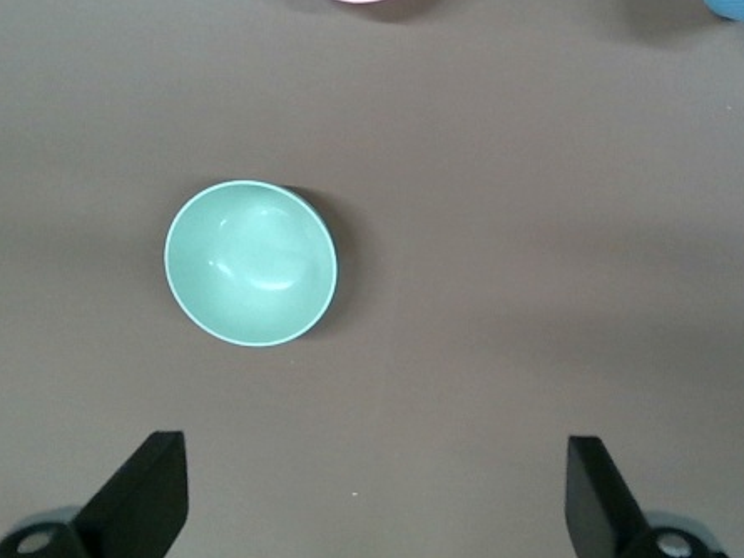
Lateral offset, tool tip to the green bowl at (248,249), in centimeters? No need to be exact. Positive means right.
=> -14
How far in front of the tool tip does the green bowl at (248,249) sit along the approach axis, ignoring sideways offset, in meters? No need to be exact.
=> 0.39
